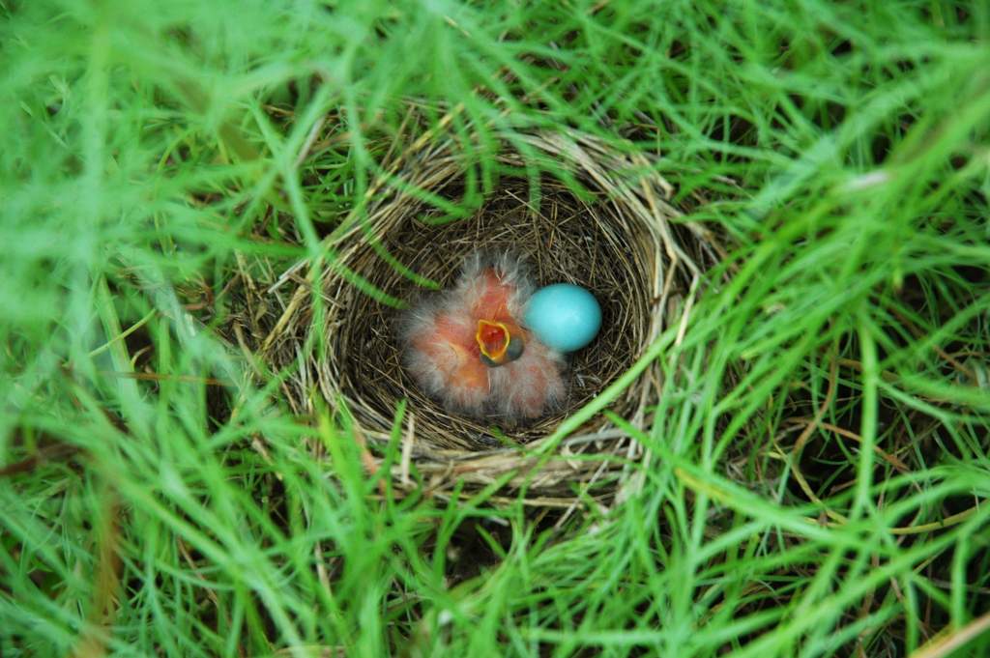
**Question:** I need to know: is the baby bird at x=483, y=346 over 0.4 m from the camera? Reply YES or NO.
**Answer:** NO.

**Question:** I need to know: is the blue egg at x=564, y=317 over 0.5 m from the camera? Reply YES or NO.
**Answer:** NO.

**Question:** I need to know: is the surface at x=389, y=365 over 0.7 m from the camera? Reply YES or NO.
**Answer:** NO.

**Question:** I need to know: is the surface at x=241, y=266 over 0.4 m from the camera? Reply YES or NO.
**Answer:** NO.

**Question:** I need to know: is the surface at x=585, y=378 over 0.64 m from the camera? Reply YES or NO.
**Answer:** NO.

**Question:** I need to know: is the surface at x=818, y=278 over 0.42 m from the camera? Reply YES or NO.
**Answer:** NO.

